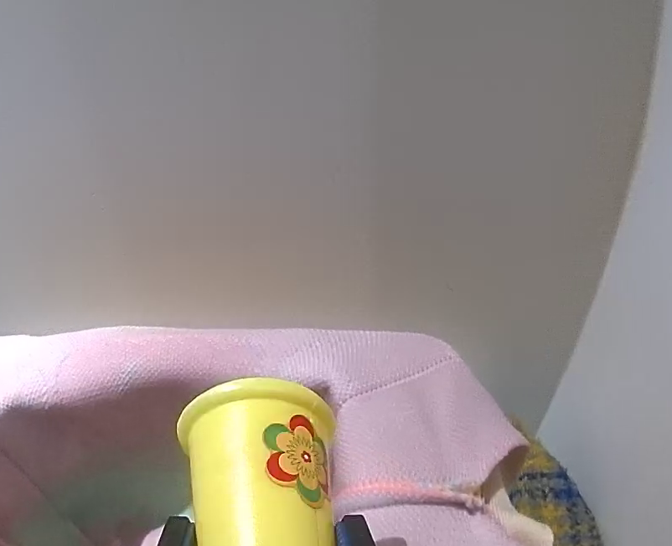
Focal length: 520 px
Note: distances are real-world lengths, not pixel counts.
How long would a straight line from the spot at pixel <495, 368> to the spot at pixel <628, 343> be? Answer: 0.132 metres
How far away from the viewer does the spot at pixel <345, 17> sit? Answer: 0.278 metres
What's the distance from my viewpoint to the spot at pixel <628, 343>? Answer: 0.329 metres
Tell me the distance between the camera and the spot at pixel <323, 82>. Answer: 0.301 metres
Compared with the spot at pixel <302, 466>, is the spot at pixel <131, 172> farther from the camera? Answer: yes
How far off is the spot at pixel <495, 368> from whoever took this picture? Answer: 0.432 metres
